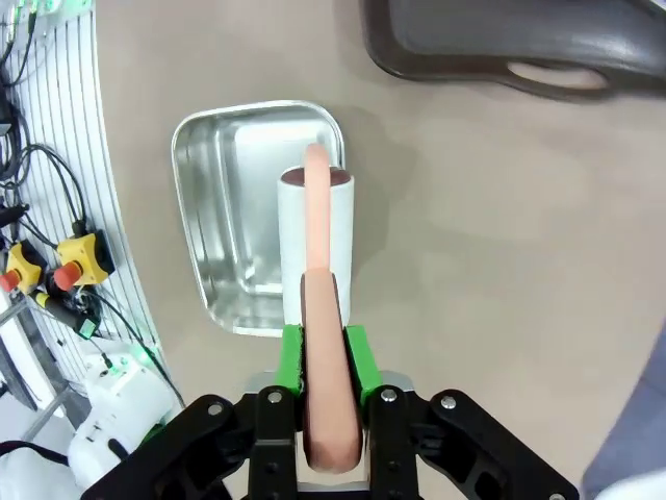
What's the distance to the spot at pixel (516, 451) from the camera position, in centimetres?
8 cm

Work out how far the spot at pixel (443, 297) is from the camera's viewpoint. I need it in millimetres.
333 mm

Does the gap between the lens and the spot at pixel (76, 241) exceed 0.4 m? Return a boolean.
true

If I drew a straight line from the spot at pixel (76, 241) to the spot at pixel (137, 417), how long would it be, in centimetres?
33 cm

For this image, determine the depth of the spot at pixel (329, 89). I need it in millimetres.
272 mm

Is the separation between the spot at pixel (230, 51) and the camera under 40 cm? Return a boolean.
true

